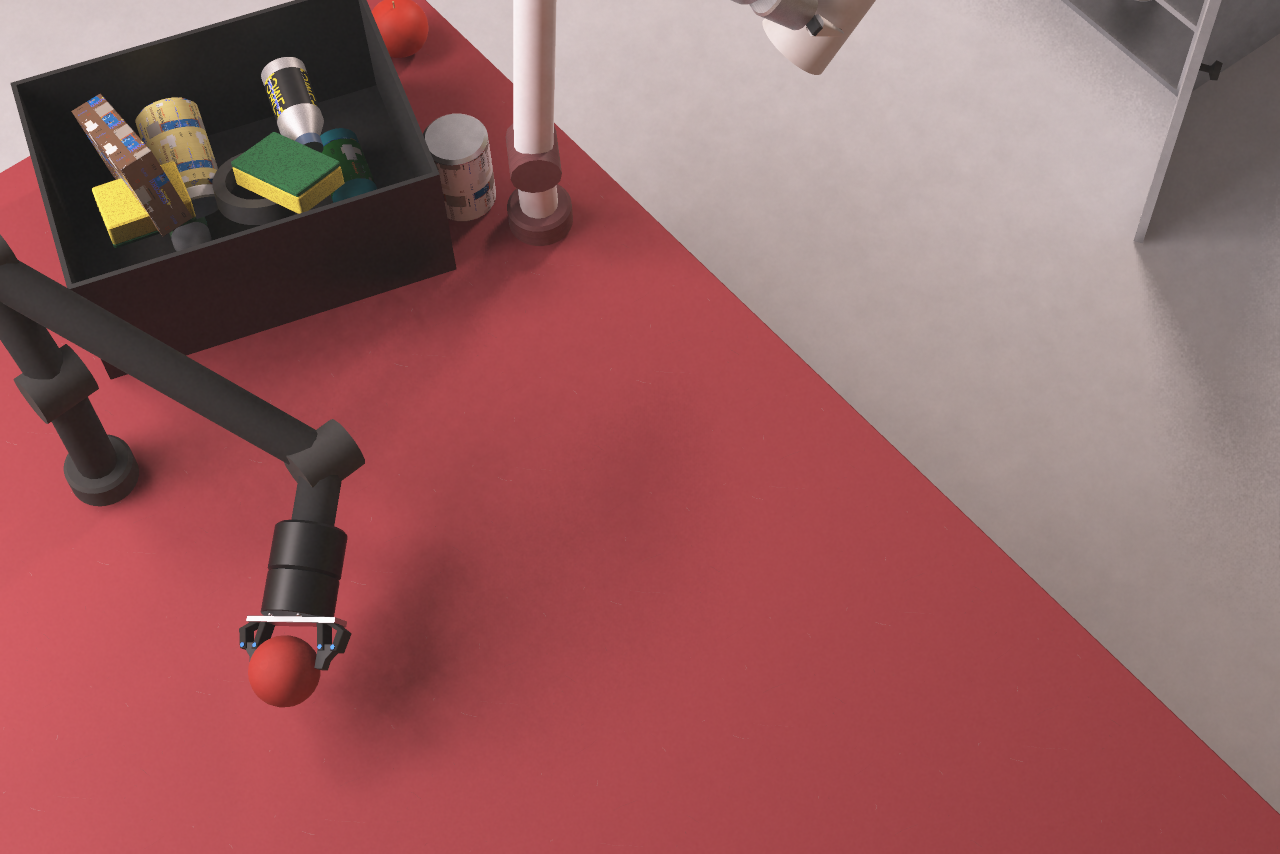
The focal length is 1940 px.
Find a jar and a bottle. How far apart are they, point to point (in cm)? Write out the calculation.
Jar: pixel (182, 146), depth ≈ 213.5 cm
Bottle: pixel (293, 101), depth ≈ 214.0 cm
Offset in the image plane ≈ 13.1 cm
Depth offset = 214.0 − 213.5 = 0.5 cm
Straight-line distance = √(offset in the image plane² + depth offset²) = √(13.1² + 0.5²) = 13.1 cm
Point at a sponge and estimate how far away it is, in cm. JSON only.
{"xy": [288, 173], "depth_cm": 207.1}
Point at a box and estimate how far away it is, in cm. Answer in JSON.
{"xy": [132, 163], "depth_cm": 200.9}
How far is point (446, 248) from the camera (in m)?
2.158
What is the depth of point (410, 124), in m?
2.112
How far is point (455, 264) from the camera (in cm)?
218.7
